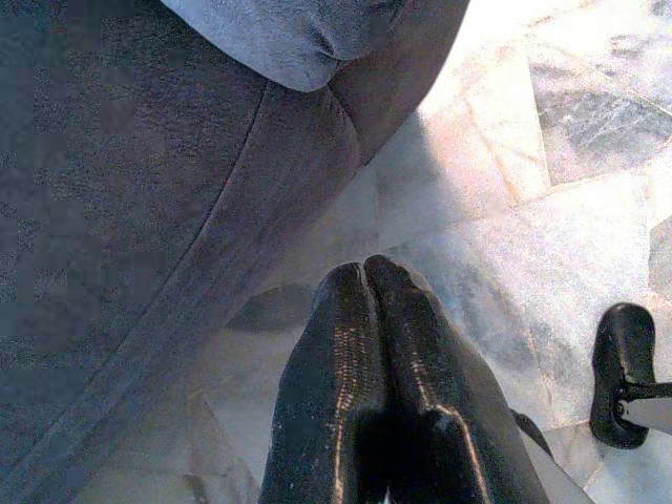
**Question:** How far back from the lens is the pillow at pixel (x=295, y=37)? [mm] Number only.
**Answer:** 181

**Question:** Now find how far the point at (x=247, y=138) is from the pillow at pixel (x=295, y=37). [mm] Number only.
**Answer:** 62

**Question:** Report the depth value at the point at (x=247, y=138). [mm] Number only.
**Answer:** 226

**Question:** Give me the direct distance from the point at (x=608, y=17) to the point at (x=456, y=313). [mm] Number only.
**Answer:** 499

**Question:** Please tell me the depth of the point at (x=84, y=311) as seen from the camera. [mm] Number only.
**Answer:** 236

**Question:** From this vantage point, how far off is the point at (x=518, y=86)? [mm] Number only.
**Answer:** 644

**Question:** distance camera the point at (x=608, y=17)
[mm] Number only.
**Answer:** 636

